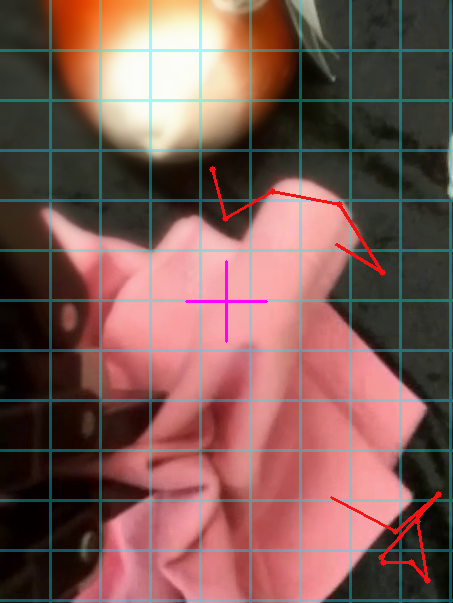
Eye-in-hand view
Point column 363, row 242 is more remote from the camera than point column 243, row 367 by 0.09 m.
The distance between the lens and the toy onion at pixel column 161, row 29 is 0.22 m.
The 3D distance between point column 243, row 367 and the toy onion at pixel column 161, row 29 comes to 0.11 m.
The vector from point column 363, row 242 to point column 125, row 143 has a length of 0.09 m.
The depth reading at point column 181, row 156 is 0.24 m.
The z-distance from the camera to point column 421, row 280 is 0.25 m.
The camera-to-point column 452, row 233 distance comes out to 0.24 m.
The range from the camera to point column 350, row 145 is 0.26 m.
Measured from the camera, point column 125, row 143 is 0.24 m away.
